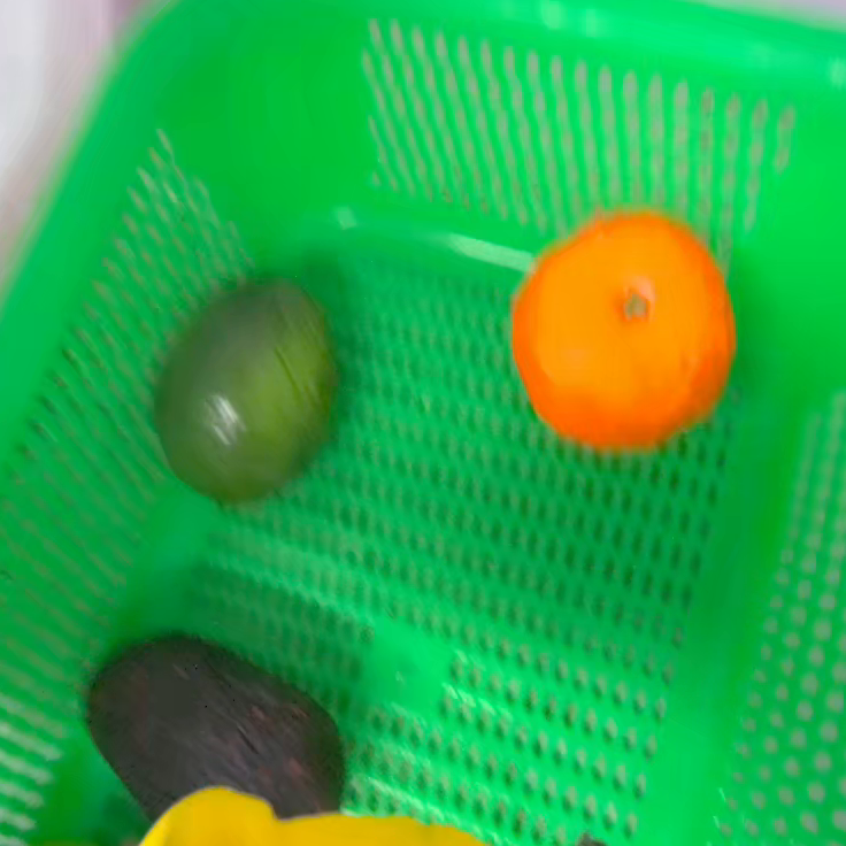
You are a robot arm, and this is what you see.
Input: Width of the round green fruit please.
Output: Looks like 6.2 centimeters.
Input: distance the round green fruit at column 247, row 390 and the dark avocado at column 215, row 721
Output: They're about 9.2 centimeters apart.
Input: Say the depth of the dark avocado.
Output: Estimated at 22.1 centimeters.
